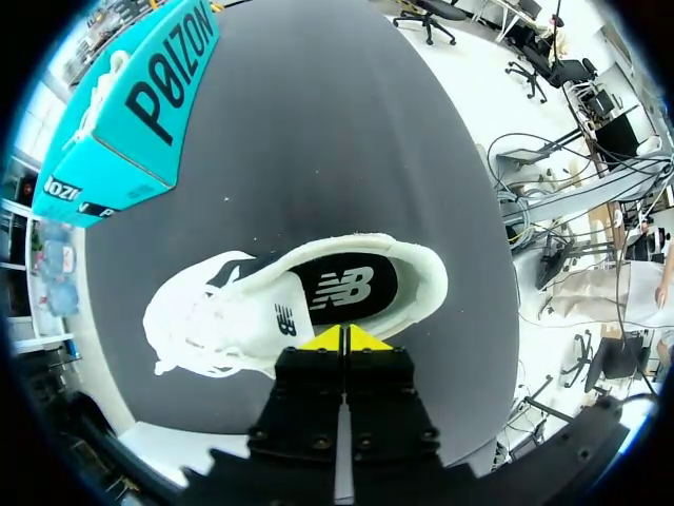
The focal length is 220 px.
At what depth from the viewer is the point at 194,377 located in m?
0.199

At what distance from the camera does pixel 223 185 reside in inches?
8.92

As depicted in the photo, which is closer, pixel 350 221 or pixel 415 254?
pixel 415 254

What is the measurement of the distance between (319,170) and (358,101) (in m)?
0.122

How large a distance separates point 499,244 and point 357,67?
33.9 centimetres

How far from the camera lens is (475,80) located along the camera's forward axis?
888 mm

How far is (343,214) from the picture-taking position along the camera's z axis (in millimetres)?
236

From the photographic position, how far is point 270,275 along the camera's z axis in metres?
0.130

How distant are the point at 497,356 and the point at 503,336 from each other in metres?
0.032

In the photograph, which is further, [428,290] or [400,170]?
[400,170]

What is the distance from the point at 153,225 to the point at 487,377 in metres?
0.513

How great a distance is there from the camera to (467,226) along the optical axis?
250mm

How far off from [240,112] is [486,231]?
369 millimetres

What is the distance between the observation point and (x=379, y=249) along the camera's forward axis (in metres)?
0.144

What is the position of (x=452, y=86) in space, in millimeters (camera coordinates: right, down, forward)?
(650, -947, 928)

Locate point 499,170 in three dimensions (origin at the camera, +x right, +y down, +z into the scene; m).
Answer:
(0.697, -0.344, 0.755)

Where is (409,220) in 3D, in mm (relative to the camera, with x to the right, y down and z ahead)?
(76, -31, 242)

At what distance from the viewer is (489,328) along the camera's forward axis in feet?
0.789

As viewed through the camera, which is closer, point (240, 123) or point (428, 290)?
point (428, 290)

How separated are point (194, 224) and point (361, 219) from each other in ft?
0.643

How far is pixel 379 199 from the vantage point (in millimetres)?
241
